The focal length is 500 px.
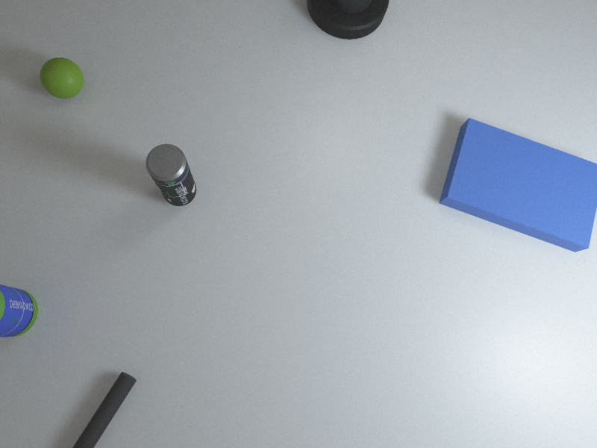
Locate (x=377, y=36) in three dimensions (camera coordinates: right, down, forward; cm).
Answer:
(14.2, -33.5, 89.3)

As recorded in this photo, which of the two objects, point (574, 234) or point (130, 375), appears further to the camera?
point (574, 234)

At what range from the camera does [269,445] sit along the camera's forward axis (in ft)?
2.367

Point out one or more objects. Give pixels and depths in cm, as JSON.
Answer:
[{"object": "can", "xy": [172, 174], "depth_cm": 66.3}, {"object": "box", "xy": [522, 186], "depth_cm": 80.9}]

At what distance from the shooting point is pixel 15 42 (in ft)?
2.725

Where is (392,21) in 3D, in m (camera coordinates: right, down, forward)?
(0.169, -0.366, 0.903)

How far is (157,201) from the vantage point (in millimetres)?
789

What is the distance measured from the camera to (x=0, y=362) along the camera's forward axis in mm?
716

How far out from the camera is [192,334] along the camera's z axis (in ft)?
2.452

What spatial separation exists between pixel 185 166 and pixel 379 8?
0.458m

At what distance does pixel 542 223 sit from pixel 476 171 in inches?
5.23

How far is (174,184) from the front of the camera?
0.686 metres

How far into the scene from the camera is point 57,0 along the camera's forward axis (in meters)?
0.855

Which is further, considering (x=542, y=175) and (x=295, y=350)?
(x=542, y=175)

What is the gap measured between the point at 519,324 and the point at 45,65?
84.2 centimetres

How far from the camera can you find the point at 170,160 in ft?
2.190

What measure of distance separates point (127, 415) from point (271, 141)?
1.541 feet

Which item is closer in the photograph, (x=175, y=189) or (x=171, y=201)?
(x=175, y=189)
